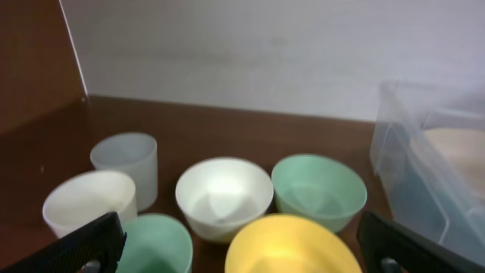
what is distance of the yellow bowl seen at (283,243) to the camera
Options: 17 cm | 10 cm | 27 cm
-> 27 cm
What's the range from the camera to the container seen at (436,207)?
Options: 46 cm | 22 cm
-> 22 cm
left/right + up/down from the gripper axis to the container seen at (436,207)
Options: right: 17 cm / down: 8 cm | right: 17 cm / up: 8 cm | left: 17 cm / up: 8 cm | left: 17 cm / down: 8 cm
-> right: 17 cm / down: 8 cm
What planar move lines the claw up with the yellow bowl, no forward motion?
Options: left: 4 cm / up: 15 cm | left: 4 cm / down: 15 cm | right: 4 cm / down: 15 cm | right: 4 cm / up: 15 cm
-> right: 4 cm / down: 15 cm
